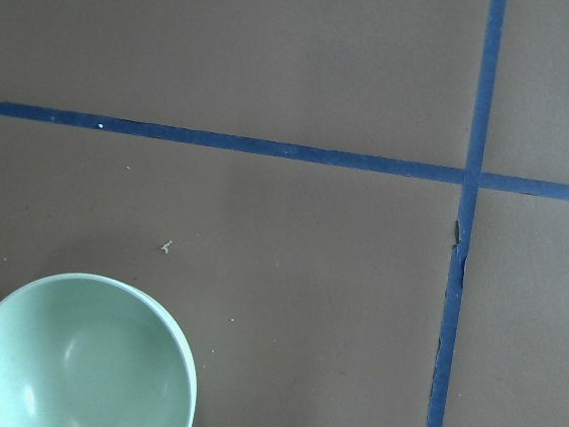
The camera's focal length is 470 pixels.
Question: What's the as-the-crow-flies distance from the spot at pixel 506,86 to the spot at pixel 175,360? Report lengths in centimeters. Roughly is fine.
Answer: 28

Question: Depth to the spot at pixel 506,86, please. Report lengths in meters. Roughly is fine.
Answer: 0.30

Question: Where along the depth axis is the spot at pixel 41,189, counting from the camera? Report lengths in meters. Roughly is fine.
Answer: 0.32

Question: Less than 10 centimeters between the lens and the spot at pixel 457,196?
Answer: No.

